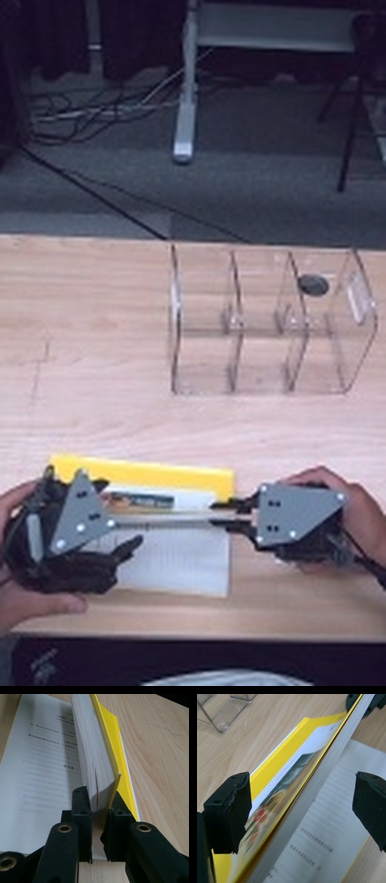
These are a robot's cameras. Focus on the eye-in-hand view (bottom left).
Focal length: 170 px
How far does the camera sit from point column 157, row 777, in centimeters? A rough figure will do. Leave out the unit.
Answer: 26
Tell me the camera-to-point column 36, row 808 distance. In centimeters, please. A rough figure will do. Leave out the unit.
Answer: 15
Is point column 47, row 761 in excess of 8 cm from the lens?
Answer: yep
